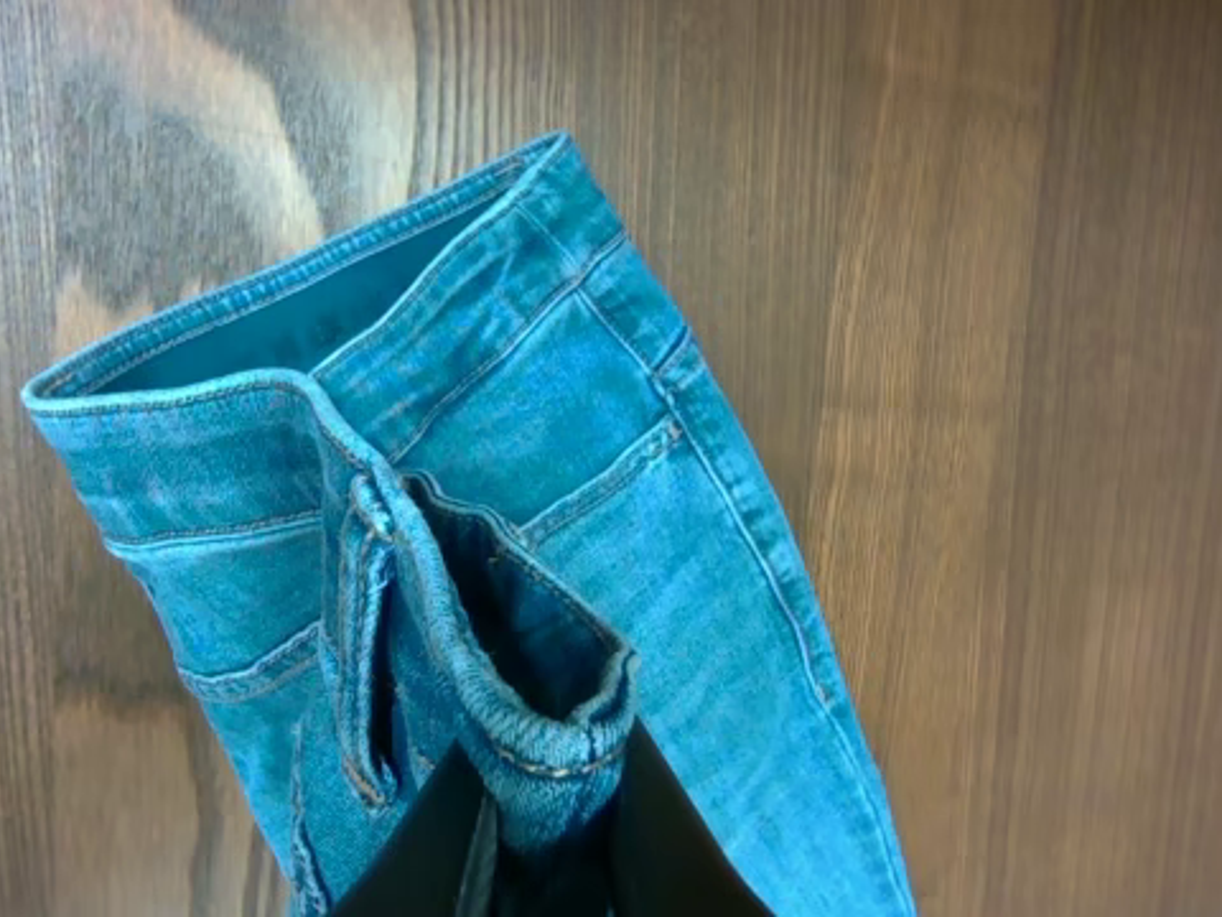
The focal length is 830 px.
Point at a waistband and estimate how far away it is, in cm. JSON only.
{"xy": [194, 457], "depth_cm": 23.3}
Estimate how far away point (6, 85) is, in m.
0.222
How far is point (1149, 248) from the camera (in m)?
0.392
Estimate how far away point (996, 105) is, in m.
0.346
